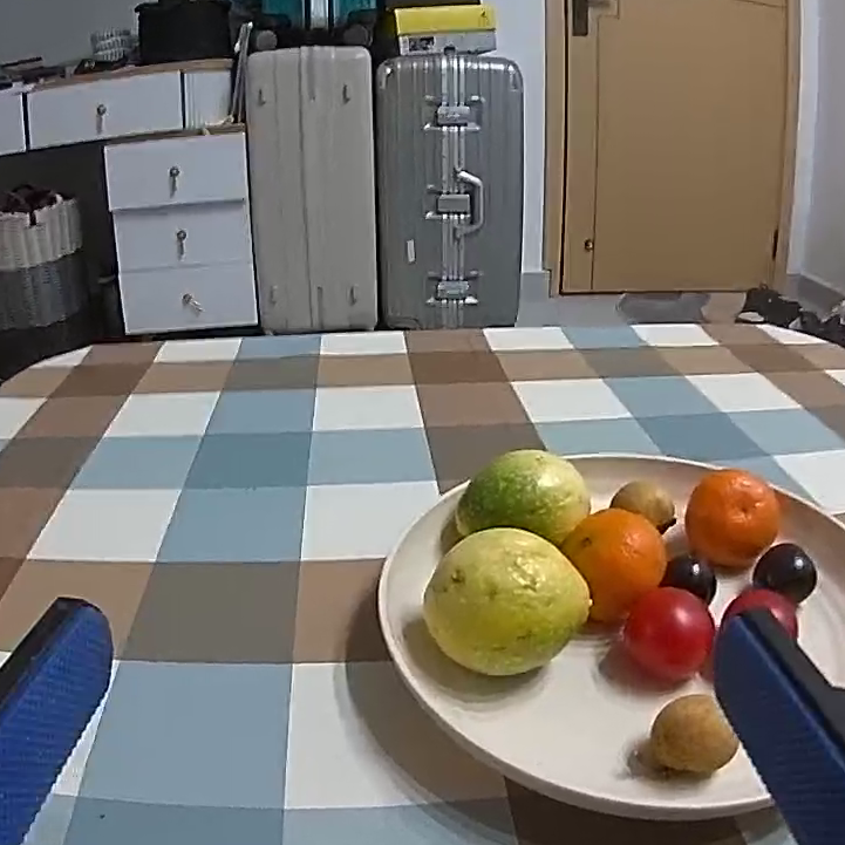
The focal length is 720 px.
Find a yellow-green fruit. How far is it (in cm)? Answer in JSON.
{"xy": [504, 600], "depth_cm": 21.0}
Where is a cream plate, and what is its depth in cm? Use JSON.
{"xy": [563, 727], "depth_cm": 20.8}
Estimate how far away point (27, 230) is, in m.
1.548
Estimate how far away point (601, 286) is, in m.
2.338
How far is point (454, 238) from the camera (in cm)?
168.7
